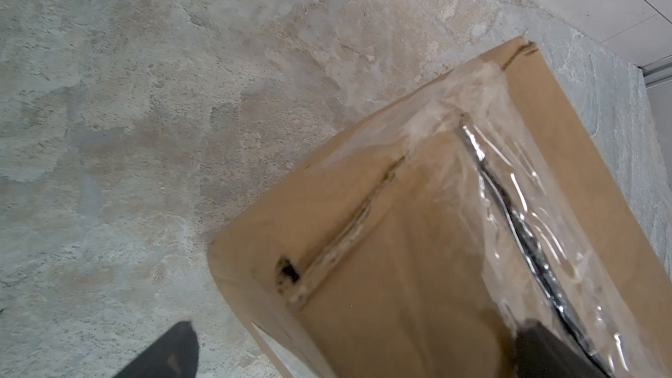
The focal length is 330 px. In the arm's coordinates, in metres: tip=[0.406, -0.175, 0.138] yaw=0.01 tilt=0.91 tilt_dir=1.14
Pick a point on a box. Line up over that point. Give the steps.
Box: at (375, 280)
Where the gripper would land: (351, 340)
Offset right in the picture ≈ -0.009 m, after correcting for the viewing angle (in raw pixels, the point is right of the landing spot)
Offset up in the picture ≈ 0.015 m
Picture right, in the arm's axes = (cos(yaw), sin(yaw)) = (cos(0.01), sin(0.01)) = (1.000, 0.010)
Picture up, in the arm's axes = (-sin(yaw), cos(yaw)) = (-0.010, 1.000)
Move = offset right · picture right + offset up · picture up = -0.009 · (1.000, 0.010) + 0.015 · (-0.010, 1.000) = (-0.009, 0.015) m
Target = tip + move = (0.406, -0.175) + (-0.009, 0.015) = (0.397, -0.160) m
Distance to move = √((-0.009)² + 0.015²) = 0.017 m
Already lined up (within 0.02 m)? 0.017 < 0.02, so yes
